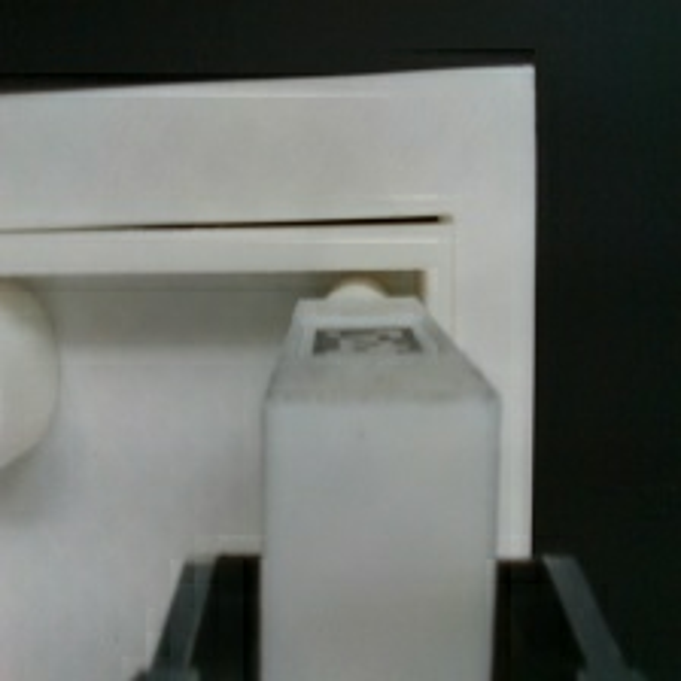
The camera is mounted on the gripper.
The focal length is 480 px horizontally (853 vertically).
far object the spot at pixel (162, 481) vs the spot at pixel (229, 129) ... spot at pixel (162, 481)
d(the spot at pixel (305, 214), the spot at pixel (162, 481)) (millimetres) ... 75
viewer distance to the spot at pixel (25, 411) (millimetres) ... 142
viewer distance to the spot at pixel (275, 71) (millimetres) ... 150
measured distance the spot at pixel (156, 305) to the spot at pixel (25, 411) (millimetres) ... 40
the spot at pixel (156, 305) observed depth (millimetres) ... 155
